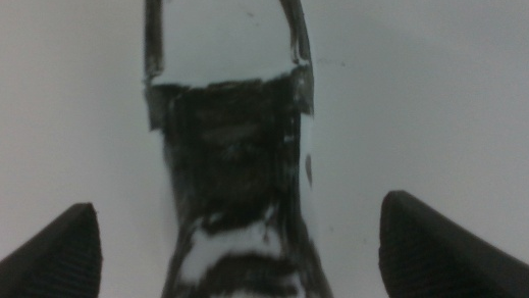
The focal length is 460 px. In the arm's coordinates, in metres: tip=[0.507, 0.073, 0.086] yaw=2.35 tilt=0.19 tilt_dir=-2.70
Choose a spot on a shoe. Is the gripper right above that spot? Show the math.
Shoe: pixel (228, 125)
Spot straight below the gripper: (240, 221)
Offset right in the picture ≈ -0.002 m
Offset up in the picture ≈ 0.026 m
Picture right, in the arm's axes = (cos(yaw), sin(yaw)) = (cos(2.35), sin(2.35)) = (-0.703, 0.711)
Picture up, in the arm's axes = (-sin(yaw), cos(yaw)) = (-0.711, -0.703)
Move = offset right × picture right + offset up × picture up = -0.002 × (-0.703, 0.711) + 0.026 × (-0.711, -0.703) = (-0.017, -0.020) m
Target = tip + move = (0.507, 0.073) + (-0.017, -0.020) = (0.490, 0.053) m
Length of the move = √((-0.017)² + (-0.020)²) = 0.026 m
Lined up (within 0.02 m)? 0.026 ≥ 0.02, so no
